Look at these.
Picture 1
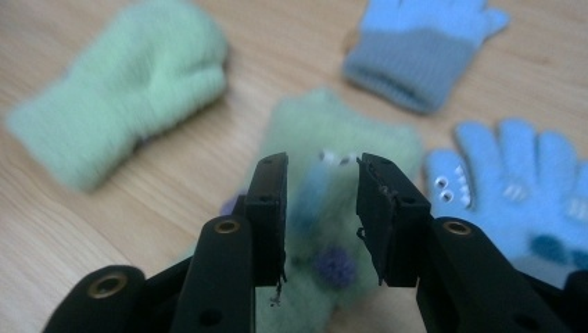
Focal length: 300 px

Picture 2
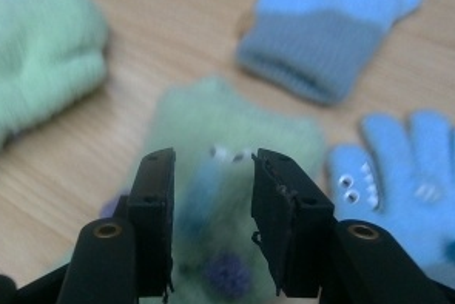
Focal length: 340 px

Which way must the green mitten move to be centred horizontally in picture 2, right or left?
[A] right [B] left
[A]
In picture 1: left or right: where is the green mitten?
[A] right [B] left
[B]
